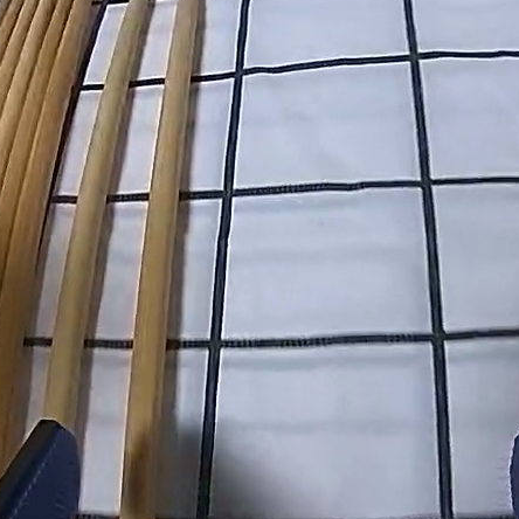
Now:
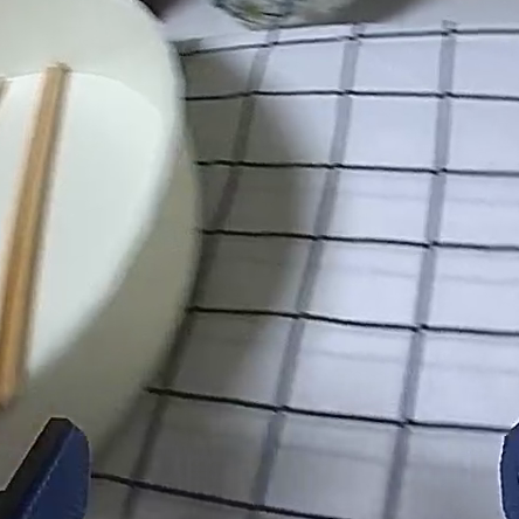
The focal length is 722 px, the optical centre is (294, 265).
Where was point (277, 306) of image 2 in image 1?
out of view
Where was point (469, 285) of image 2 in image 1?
out of view
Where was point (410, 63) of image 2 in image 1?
out of view
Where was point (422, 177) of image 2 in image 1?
out of view
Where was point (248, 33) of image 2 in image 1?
out of view
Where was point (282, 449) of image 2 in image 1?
out of view
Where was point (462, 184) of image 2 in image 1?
out of view
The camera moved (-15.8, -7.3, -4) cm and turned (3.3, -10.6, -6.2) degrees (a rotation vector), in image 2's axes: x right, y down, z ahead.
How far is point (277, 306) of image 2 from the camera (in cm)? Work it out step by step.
In image 1: out of view, so can't triangulate
Depth: about 29.3 cm
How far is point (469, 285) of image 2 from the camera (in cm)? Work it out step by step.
In image 1: out of view, so can't triangulate
Depth: about 28.1 cm
